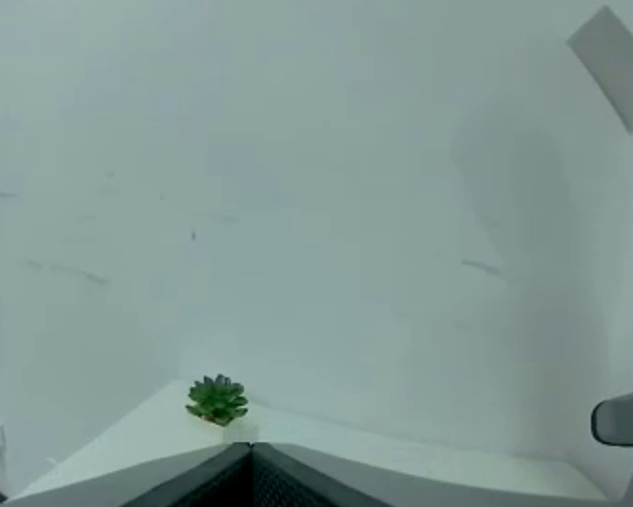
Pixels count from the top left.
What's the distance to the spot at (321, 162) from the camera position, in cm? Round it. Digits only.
46
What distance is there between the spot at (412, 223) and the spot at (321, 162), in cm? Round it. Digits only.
17
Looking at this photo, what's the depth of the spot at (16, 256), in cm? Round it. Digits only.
43
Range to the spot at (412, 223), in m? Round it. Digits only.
0.45
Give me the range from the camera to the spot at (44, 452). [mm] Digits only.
383
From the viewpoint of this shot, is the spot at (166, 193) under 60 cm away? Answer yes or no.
Yes.
